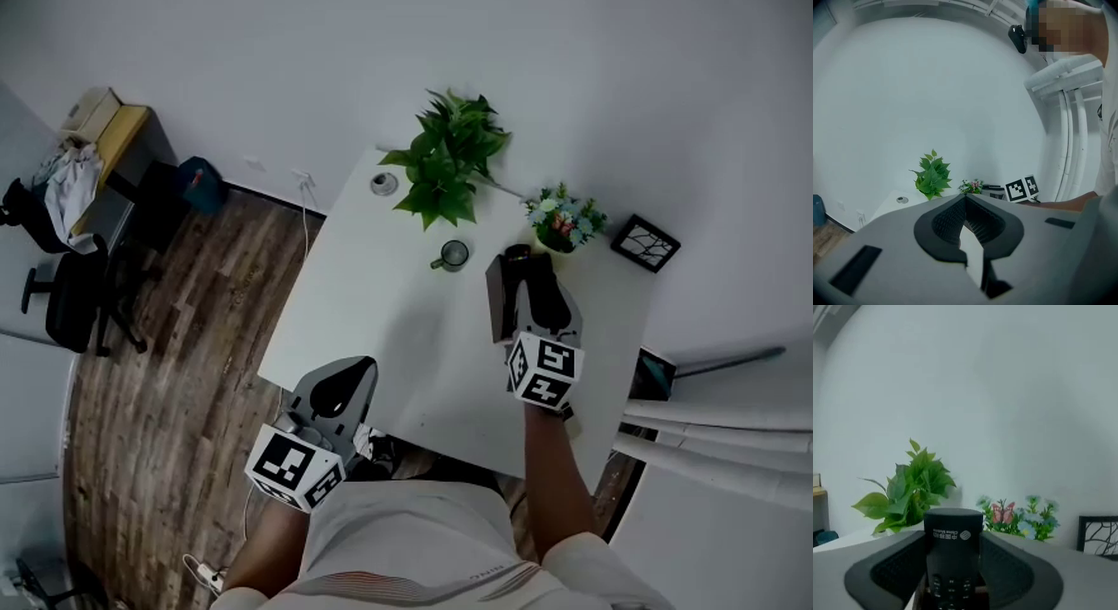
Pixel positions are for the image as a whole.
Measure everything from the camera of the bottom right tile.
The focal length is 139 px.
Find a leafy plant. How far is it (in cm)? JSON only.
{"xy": [912, 488], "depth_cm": 31.6}
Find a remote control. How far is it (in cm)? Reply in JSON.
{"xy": [954, 573], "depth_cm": 10.0}
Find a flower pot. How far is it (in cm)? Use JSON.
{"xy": [1023, 517], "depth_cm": 21.6}
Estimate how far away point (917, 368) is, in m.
0.460
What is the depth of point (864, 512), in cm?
26.9
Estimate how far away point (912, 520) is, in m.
0.306
